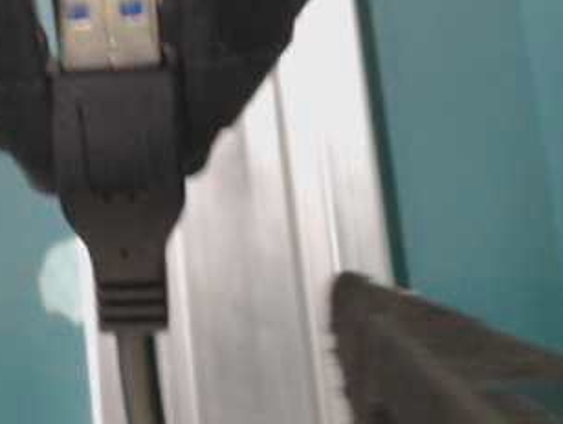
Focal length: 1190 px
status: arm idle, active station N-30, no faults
Where along the depth axis is the spot at [329, 79], counting from the camera (cm)? Format: JSON
Answer:
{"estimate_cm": 24.8}
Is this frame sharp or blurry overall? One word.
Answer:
Blurry
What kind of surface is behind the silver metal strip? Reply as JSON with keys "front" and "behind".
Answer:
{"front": "silver metal strip", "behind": "teal surface"}
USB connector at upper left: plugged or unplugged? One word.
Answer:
Unplugged
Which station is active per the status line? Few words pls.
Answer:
Station N-30
